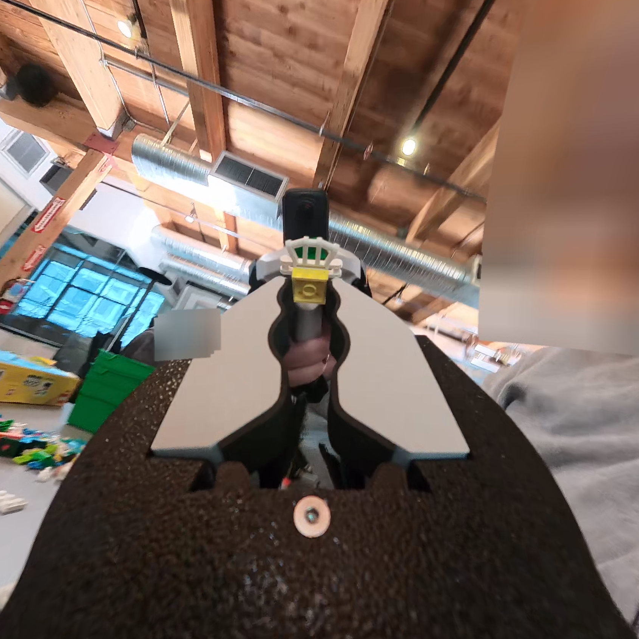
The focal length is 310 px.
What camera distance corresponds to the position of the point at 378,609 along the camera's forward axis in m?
0.04

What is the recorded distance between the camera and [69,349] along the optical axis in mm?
4312

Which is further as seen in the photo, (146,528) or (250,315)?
(250,315)

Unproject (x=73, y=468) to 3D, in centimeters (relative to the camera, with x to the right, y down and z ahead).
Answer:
(-4.8, 2.9, 5.9)

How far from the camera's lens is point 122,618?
41 millimetres

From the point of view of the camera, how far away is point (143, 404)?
0.07 metres

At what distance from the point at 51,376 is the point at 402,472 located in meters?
0.74

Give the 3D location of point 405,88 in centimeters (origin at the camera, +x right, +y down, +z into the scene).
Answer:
(66.6, -182.9, 233.2)

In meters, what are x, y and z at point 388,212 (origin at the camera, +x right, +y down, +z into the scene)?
(0.813, -1.302, 3.626)

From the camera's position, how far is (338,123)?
2352mm

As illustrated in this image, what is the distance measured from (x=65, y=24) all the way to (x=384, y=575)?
3.47 metres

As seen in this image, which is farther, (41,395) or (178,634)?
(41,395)

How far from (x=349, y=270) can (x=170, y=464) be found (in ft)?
0.45

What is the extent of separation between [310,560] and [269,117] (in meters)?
3.55

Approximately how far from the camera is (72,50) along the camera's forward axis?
247.2cm

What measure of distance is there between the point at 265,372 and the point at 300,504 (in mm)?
35

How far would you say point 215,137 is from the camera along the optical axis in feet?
9.85

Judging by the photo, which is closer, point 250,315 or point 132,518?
point 132,518

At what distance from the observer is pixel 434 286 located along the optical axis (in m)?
3.25

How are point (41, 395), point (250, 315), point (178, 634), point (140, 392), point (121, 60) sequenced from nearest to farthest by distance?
point (178, 634), point (140, 392), point (250, 315), point (41, 395), point (121, 60)

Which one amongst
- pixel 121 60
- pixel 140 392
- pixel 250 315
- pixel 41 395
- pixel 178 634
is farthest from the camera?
pixel 121 60

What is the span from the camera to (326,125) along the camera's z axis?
2414 mm

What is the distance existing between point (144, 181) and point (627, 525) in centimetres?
521.2
